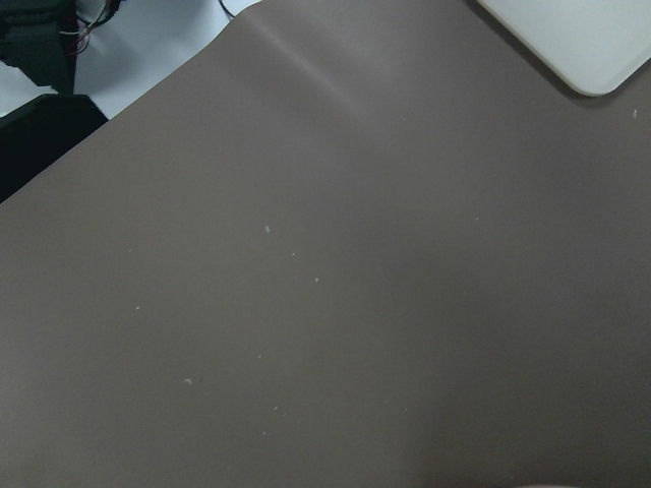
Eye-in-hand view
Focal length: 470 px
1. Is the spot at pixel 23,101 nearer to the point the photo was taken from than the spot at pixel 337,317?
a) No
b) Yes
a) No
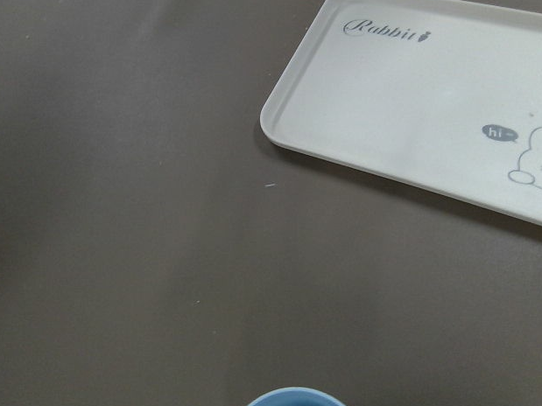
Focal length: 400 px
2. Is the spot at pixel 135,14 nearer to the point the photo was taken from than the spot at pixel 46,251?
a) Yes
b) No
b) No
